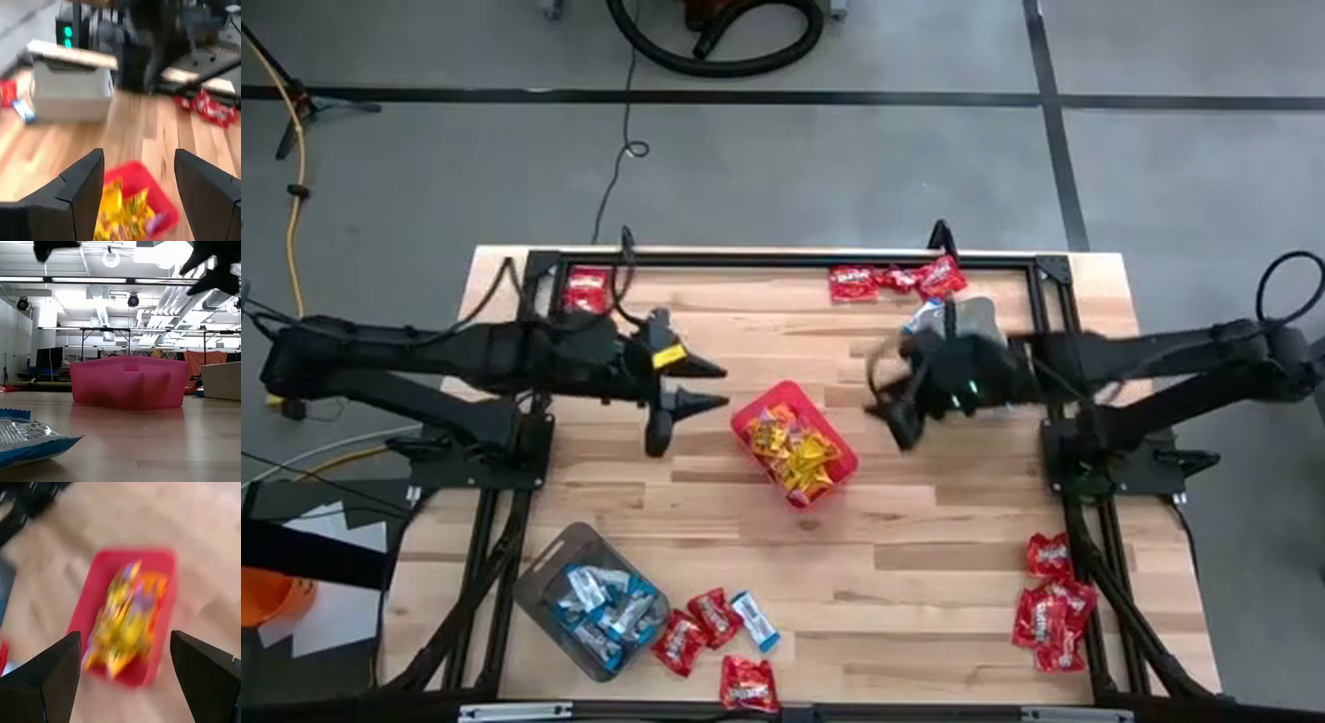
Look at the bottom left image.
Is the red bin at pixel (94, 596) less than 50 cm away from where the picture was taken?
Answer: yes
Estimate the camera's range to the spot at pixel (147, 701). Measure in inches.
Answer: About 11.5 in.
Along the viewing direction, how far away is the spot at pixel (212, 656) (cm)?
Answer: The depth is 7.7 cm.
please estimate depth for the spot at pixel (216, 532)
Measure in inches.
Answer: About 13.8 in from the camera.
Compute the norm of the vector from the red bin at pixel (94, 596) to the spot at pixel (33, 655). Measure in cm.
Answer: About 16.7 cm apart.
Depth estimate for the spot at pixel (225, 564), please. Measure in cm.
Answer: Depth: 32.5 cm.
